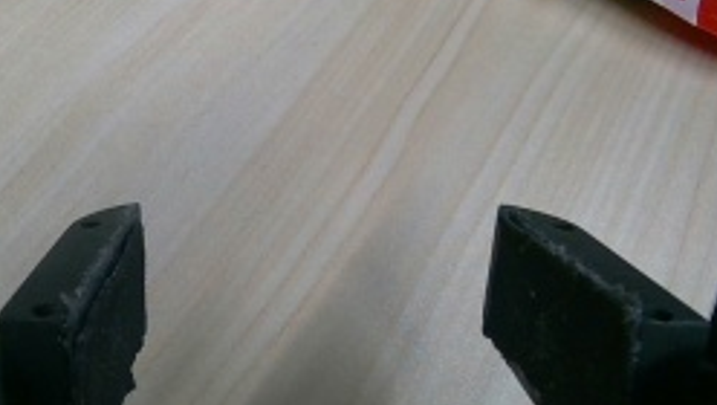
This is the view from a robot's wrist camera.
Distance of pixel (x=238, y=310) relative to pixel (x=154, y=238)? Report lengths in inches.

0.9 in

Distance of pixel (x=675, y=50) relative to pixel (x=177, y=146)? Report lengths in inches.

5.5 in

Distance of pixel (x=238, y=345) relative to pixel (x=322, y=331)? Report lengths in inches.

0.7 in

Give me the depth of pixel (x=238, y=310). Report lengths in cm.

12.8 cm

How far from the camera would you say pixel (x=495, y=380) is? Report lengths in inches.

5.4 in

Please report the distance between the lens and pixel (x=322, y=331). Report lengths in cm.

13.1 cm

